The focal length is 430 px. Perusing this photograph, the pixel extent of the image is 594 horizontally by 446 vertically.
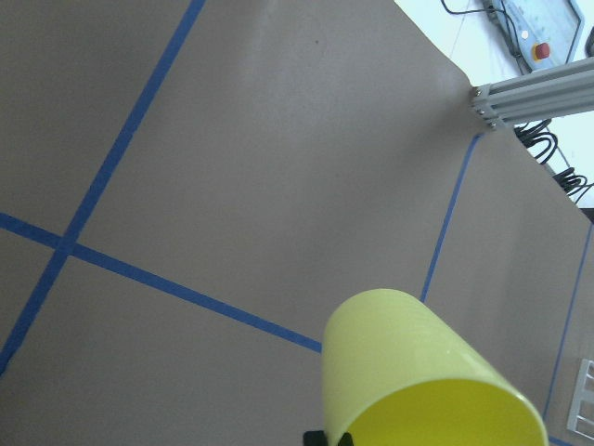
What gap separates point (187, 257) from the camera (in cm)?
37.4

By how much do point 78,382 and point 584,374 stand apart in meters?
0.87

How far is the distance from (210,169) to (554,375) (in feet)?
2.35

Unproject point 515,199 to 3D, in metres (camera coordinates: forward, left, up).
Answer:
(0.671, -0.339, 0.041)

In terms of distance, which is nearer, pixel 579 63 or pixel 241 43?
pixel 241 43

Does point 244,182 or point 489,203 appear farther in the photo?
point 489,203

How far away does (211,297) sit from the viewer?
0.39m

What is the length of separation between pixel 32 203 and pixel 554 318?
2.612 feet

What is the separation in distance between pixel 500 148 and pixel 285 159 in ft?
1.26

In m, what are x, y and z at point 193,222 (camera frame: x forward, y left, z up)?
(0.377, 0.091, 0.003)

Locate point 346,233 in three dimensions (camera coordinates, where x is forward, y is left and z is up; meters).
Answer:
(0.477, -0.054, -0.009)

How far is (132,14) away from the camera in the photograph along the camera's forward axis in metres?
0.35

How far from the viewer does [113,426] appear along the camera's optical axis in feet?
1.12

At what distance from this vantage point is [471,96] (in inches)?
23.63

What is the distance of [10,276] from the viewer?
302mm

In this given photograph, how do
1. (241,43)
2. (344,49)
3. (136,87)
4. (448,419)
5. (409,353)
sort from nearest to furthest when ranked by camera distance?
(409,353) → (448,419) → (136,87) → (241,43) → (344,49)

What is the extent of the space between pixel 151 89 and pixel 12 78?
0.319 feet

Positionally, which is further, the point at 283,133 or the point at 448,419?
the point at 283,133

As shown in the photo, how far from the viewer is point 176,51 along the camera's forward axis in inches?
14.47

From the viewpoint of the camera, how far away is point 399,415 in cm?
19.7

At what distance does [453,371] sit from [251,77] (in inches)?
13.30

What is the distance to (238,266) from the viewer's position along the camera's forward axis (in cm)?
40.2

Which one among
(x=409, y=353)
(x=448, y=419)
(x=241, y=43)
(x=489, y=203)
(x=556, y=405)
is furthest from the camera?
(x=556, y=405)
